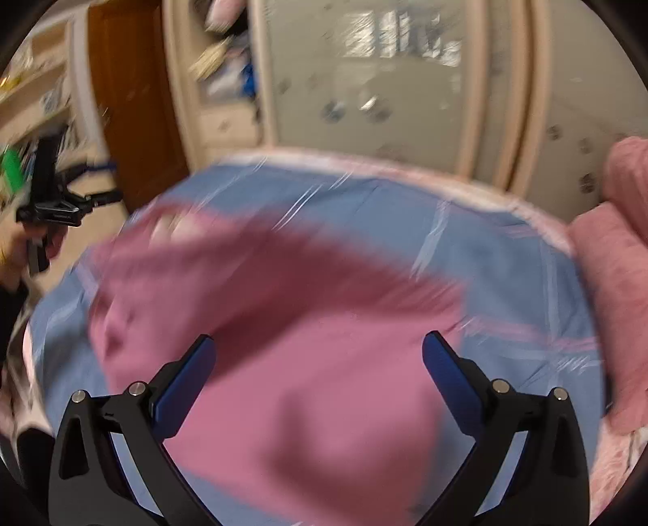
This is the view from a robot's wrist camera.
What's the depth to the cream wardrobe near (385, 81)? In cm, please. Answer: Roughly 63.3 cm
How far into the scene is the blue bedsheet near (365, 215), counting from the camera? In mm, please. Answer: Roughly 572 mm
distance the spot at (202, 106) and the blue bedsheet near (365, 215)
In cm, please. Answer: Roughly 118.0 cm
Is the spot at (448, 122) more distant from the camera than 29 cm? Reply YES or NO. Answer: YES
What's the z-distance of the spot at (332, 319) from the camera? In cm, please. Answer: Roughly 34.0 cm
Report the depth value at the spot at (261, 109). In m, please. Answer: Roughly 0.870 m
